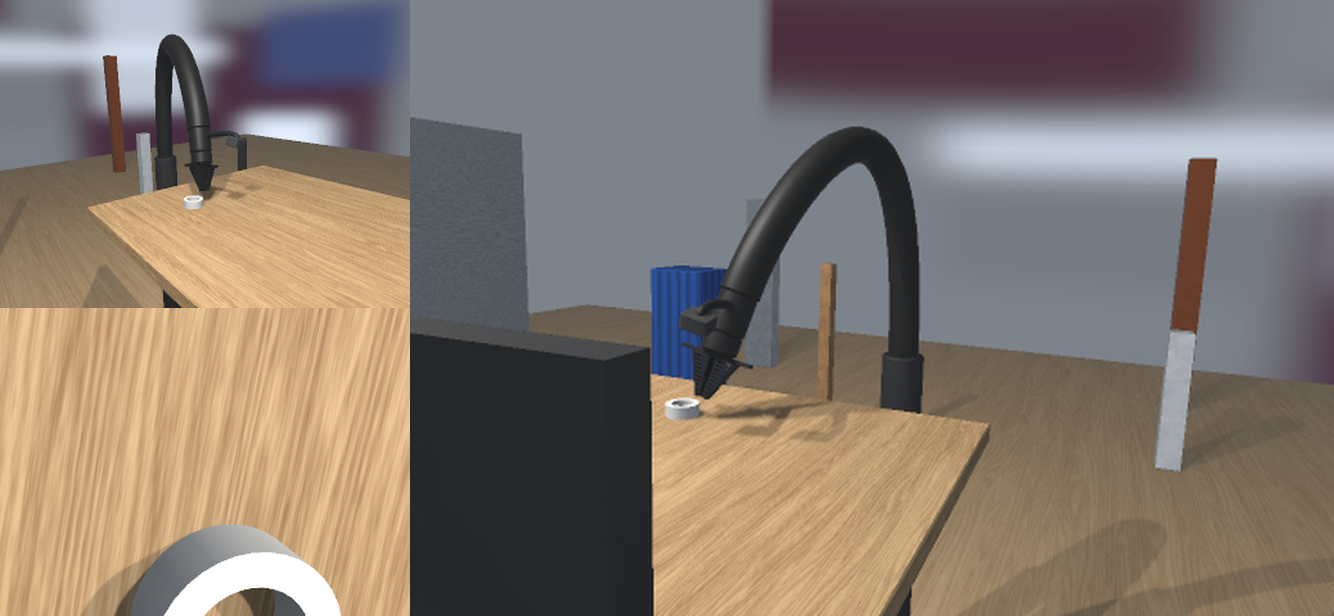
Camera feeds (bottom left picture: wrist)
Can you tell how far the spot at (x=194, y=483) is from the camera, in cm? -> 16.7 centimetres
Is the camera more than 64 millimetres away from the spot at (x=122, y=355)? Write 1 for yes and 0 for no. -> 1
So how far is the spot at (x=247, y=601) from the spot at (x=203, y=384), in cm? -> 6.1 centimetres
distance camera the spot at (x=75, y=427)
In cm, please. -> 15.2 centimetres
